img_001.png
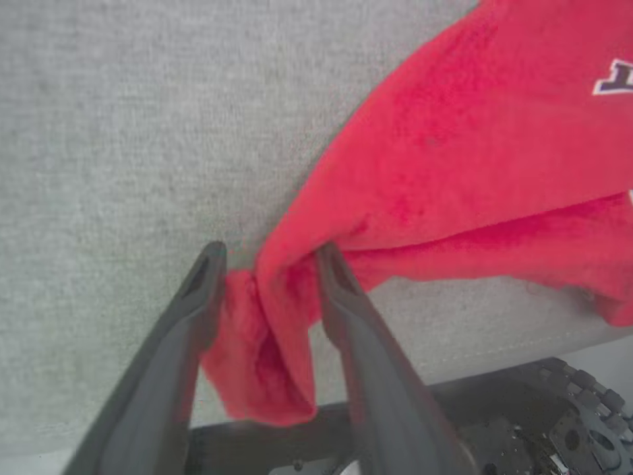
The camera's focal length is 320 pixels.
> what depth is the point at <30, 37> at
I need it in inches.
3.6
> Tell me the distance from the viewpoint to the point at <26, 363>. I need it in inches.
3.9
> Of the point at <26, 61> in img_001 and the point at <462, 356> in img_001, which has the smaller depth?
point at <26, 61> in img_001
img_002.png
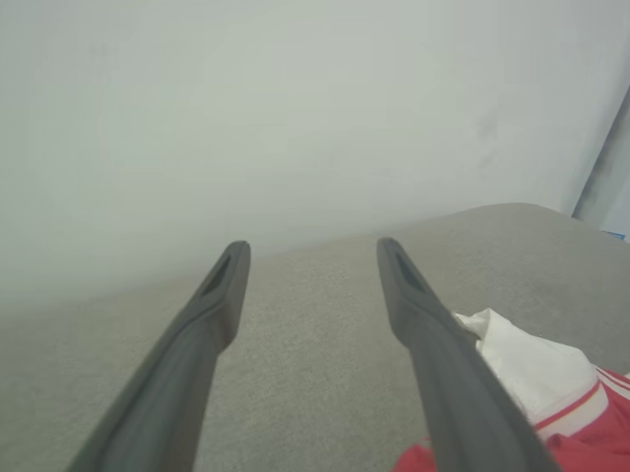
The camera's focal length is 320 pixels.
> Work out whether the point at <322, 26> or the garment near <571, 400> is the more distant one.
point at <322, 26>
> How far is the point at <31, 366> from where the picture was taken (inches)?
11.2
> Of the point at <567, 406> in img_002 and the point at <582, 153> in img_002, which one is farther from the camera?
point at <582, 153> in img_002
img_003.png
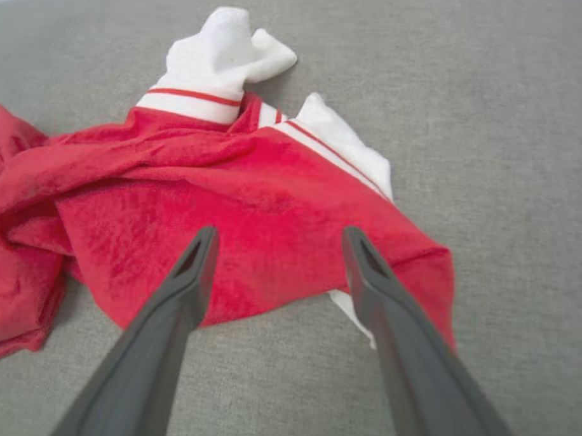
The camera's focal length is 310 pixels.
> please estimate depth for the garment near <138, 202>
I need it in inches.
6.6
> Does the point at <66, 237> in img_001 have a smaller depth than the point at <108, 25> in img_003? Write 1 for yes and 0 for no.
1
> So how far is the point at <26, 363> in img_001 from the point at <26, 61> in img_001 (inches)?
4.0
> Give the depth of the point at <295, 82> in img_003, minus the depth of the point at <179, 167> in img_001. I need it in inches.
4.9
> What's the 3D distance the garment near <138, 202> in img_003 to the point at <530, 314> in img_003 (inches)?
8.3
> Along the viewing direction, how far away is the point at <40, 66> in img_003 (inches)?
11.5
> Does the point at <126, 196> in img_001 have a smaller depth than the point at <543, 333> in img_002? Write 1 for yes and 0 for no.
1
